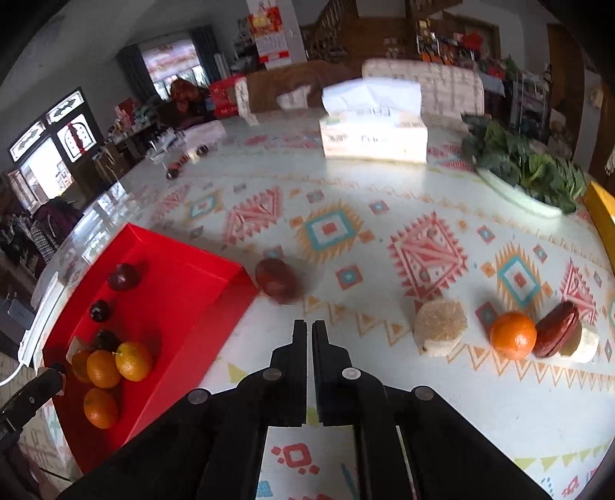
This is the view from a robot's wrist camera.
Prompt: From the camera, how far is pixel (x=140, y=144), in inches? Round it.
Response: 118 in

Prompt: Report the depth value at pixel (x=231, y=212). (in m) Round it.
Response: 0.27 m

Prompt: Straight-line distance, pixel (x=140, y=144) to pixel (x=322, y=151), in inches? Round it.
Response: 173 in

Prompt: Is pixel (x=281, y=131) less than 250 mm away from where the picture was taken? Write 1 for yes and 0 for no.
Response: 0

